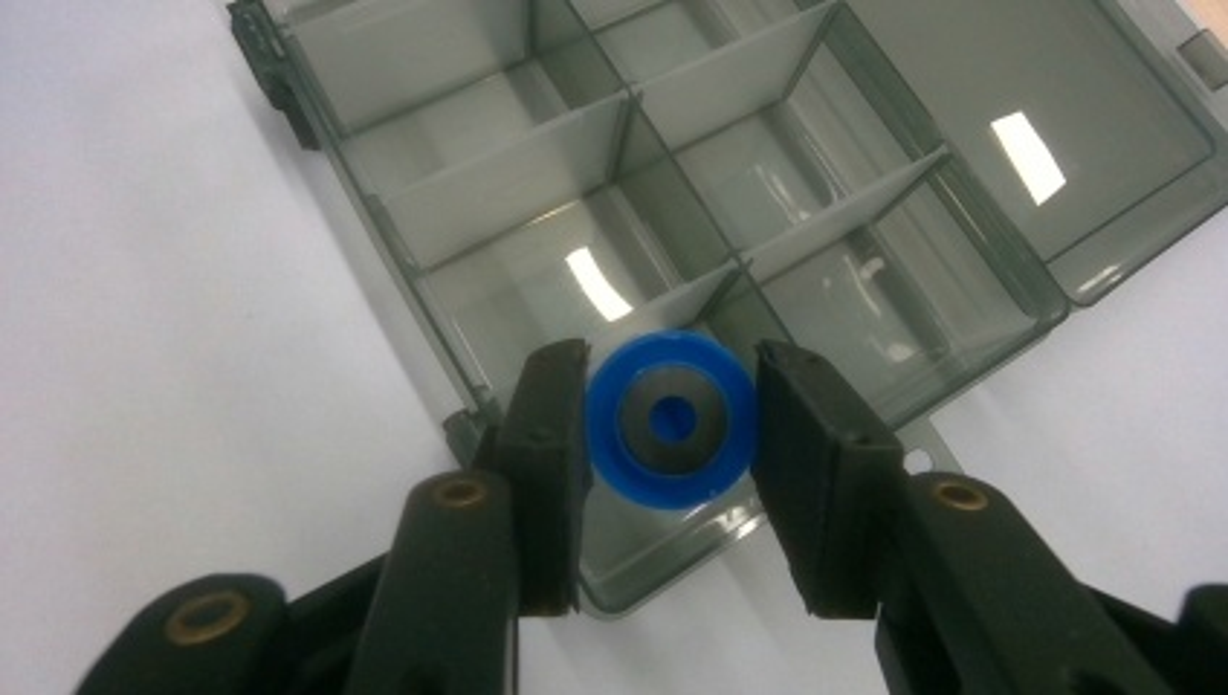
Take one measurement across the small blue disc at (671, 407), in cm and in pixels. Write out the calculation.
Physical size ≈ 2.5 cm
Edges: (671, 331), (671, 508)
Size in pixels = 508 − 331 = 177 px
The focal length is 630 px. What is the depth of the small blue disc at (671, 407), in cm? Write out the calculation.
Depth = focal length × physical size ÷ size in pixels = 630 × 2.5 ÷ 177 = 8.9 cm
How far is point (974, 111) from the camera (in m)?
0.205
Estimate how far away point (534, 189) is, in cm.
16.3
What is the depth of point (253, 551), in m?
0.151
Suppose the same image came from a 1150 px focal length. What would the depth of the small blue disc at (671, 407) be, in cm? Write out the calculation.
Depth = focal length × physical size ÷ size in pixels = 1150 × 2.5 ÷ 177 = 16.2 cm
